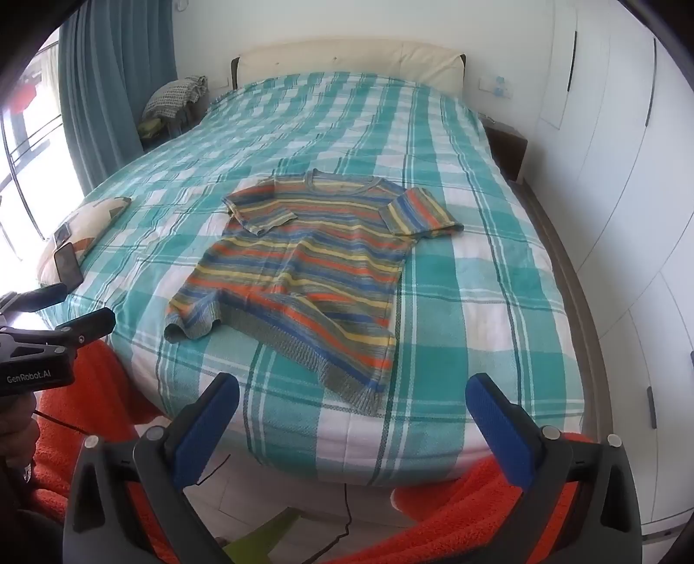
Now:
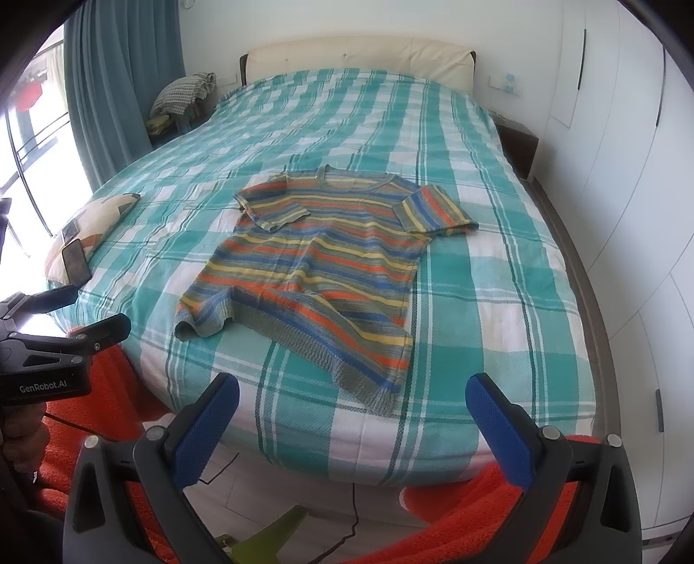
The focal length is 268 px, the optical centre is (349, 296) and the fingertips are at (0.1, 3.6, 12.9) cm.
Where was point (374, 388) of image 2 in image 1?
[359, 388]
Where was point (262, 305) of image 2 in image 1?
[249, 307]
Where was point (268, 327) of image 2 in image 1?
[255, 329]
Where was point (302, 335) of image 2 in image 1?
[288, 336]
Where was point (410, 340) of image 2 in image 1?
[394, 340]
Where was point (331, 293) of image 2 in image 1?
[317, 295]
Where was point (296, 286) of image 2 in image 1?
[282, 288]
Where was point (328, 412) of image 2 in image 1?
[314, 412]
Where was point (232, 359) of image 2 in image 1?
[220, 360]
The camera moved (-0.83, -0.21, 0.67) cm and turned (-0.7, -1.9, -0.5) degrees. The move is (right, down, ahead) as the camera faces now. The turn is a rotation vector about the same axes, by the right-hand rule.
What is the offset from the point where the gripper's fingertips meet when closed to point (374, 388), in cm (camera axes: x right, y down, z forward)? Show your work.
Same point in image 1: (359, 388)
Lens distortion: small
Corrected for the turn = (359, 388) rotated by (0.7, 1.9, 0.5) degrees = (367, 385)
Shift in x = 367 − 374 = -7 px, too small to triangulate
Depth ≈ 29.9 cm
Right of the camera ≈ 3.0 cm
Down from the camera ≈ 10.8 cm
From the fingertips = (right, down, depth) − fingertips = (3.0, 10.8, 29.9) − (0.1, 3.6, 12.9) = (2.9, 7.2, 17.0) cm
Is that point where the fingertips would close? no
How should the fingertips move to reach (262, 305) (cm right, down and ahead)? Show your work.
Same point in image 1: (249, 307)
Lens distortion: small
Corrected for the turn = (249, 307) rotated by (0.7, 1.9, 0.5) degrees = (259, 303)
Shift in x = 259 − 262 = -3 px, too small to triangulate
Depth ≈ 34.8 cm
Right of the camera ≈ -11.8 cm
Down from the camera ≈ 1.3 cm
From the fingertips = (right, down, depth) − fingertips = (-11.8, 1.3, 34.8) − (0.1, 3.6, 12.9) = (-11.9, -2.3, 21.9) cm
Is that point where the fingertips would close? no
